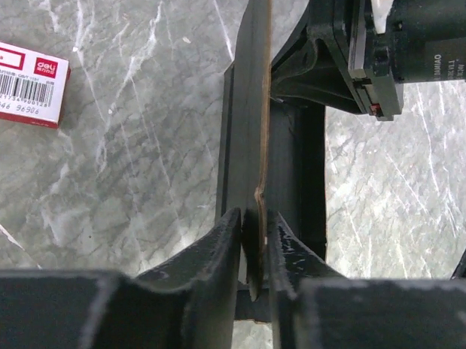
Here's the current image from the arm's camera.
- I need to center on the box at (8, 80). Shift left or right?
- Left
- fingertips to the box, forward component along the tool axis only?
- Approximately 6.4cm
